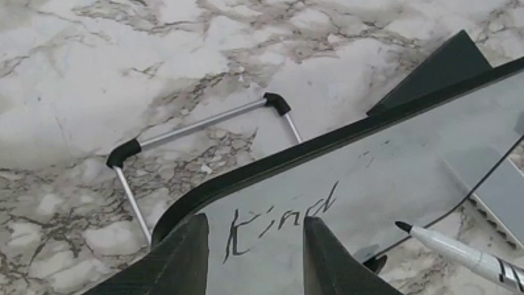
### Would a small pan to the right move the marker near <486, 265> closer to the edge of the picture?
no

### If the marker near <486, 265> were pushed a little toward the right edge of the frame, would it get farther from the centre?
yes

